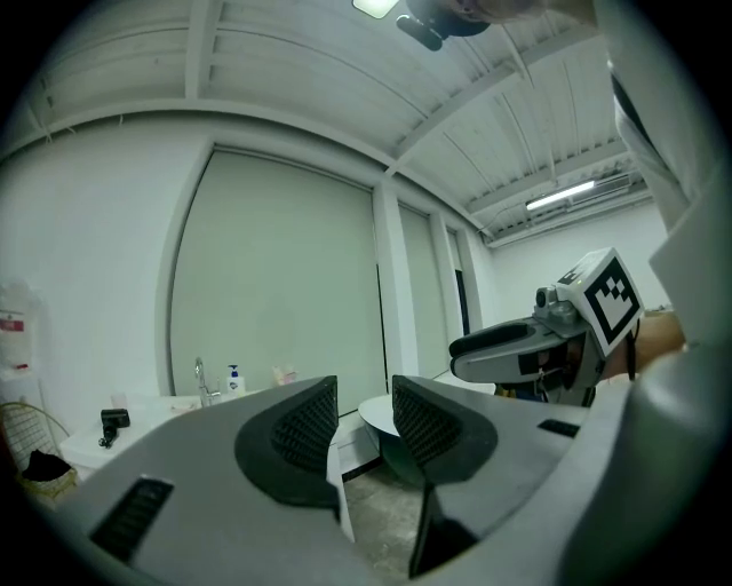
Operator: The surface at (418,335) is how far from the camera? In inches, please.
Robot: Somewhere near 71.7 inches.
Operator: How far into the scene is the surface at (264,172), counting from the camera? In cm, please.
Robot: It's about 115.2 centimetres away.
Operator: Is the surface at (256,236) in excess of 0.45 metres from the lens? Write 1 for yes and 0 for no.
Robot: 1
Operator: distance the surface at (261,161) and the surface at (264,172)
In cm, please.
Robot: They're about 12.9 centimetres apart.
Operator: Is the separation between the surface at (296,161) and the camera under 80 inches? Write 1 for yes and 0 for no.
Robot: 1
